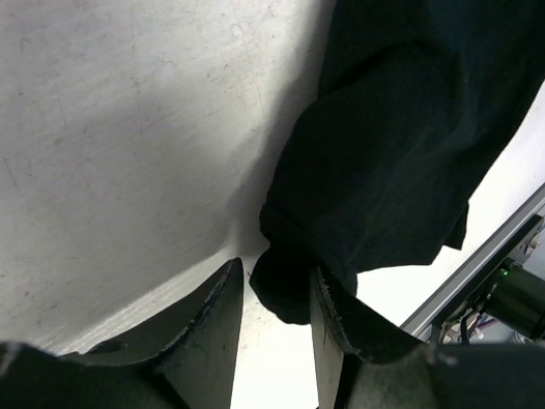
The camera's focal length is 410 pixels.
[INFO] distance between the underwear at (x=397, y=143) and the point at (x=299, y=39): 54 mm
[INFO] nearest pick (the point at (x=505, y=229), the point at (x=142, y=261)): the point at (x=142, y=261)
[INFO] depth of the underwear at (x=397, y=143): 159 mm
[INFO] the point at (x=299, y=39) camera depth: 143 mm
